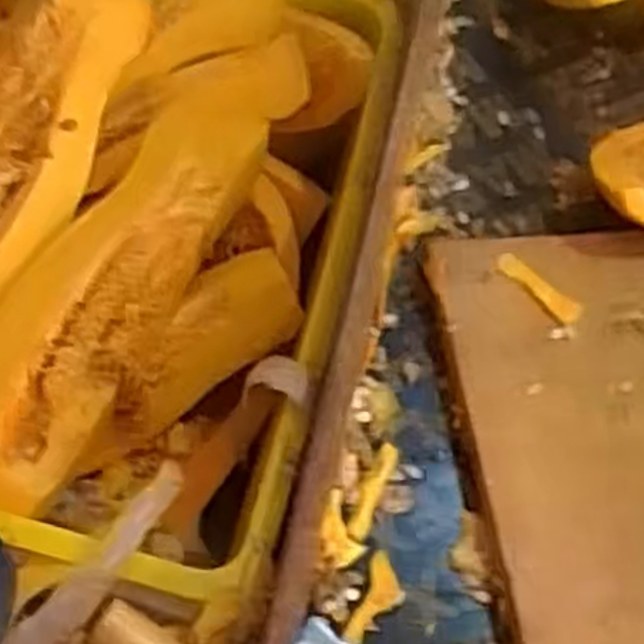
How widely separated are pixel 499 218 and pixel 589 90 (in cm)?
16.0

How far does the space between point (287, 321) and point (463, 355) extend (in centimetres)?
13.3

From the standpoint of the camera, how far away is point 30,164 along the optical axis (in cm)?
77.6

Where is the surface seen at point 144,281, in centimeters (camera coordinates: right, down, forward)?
(-12.5, -2.9, 75.9)

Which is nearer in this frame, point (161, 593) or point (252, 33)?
point (161, 593)

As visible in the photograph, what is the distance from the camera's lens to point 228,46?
0.849 meters

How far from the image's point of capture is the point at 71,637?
63.2 centimetres

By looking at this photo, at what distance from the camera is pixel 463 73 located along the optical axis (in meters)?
0.861

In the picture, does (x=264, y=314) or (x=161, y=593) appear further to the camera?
(x=264, y=314)

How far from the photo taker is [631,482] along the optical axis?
0.698 meters

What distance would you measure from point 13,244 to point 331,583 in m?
0.335

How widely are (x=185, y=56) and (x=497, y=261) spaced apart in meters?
0.296

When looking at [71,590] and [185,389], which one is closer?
[71,590]

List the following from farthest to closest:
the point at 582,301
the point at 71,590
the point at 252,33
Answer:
the point at 252,33 → the point at 582,301 → the point at 71,590

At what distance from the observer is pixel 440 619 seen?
654 mm

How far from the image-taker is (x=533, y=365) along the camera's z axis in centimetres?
72.8

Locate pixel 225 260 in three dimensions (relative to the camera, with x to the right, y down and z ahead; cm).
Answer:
(-7.8, -5.0, 87.2)

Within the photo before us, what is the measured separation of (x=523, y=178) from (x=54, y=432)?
0.392m

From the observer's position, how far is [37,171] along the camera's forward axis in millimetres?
776

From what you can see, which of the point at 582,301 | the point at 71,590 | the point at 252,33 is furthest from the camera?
the point at 252,33

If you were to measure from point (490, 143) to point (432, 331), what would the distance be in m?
0.179

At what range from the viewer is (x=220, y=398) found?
32.31 inches

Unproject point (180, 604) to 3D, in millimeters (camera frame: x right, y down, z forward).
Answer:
(-87, 173, 644)
